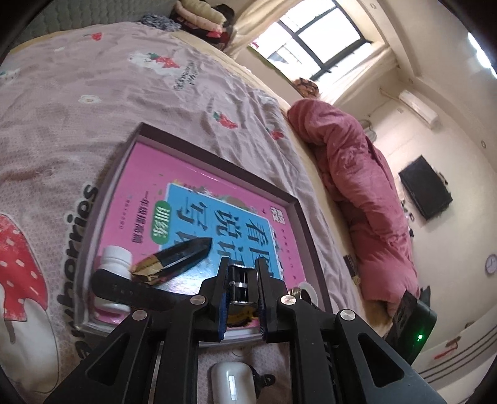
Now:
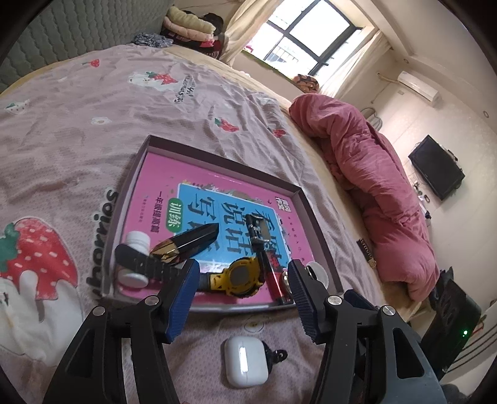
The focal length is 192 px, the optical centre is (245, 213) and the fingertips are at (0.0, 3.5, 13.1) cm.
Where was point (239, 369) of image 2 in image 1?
[228, 396]
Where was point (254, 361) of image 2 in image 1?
[242, 387]
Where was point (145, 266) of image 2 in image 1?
[126, 294]
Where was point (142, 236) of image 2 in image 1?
[123, 252]
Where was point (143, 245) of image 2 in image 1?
[124, 265]
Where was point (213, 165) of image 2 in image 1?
[207, 164]
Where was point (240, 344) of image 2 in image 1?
[228, 370]
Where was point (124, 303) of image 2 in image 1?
[102, 332]
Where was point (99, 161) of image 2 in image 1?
[80, 148]
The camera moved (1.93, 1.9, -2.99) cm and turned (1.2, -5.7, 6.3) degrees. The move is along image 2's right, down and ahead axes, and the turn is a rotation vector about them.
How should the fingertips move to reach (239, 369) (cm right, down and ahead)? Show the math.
In image 1: (228, 396)
Lens distortion: too large to triangulate
Estimated depth ≈ 13.6 cm
Right of the camera ≈ -0.5 cm
Down from the camera ≈ 14.7 cm
From the fingertips = (right, down, depth) − fingertips = (-0.5, 14.7, 13.6) − (0.0, 3.5, 13.1) = (-0.5, 11.2, 0.5) cm
Would the fingertips close on that exact spot? no
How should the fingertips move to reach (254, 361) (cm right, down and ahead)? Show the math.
In image 1: (242, 387)
Lens distortion: too large to triangulate
Estimated depth ≈ 14.8 cm
Right of the camera ≈ 0.9 cm
Down from the camera ≈ 14.6 cm
From the fingertips = (right, down, depth) − fingertips = (0.9, 14.6, 14.8) − (0.0, 3.5, 13.1) = (0.9, 11.1, 1.7) cm
Would the fingertips close on that exact spot? no
